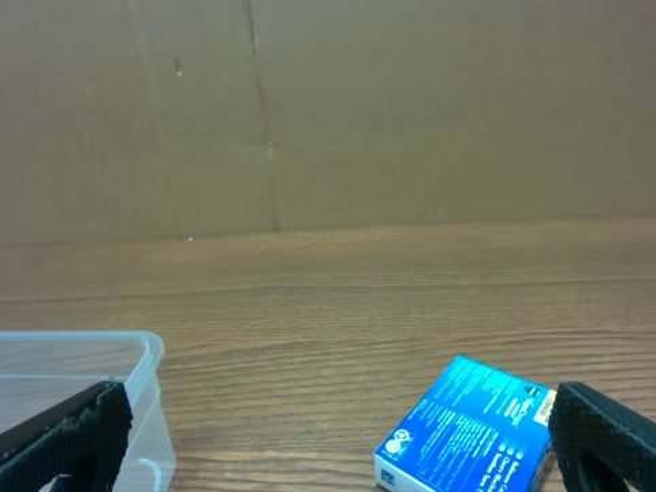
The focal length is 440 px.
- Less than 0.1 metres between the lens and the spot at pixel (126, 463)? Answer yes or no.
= no
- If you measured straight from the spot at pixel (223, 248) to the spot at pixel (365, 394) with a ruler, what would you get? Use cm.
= 33.4
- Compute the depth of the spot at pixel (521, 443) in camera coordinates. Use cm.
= 25.9
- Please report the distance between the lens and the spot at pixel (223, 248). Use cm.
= 61.0
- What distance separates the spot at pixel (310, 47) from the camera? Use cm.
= 53.5
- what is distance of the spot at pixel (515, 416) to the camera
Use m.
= 0.277
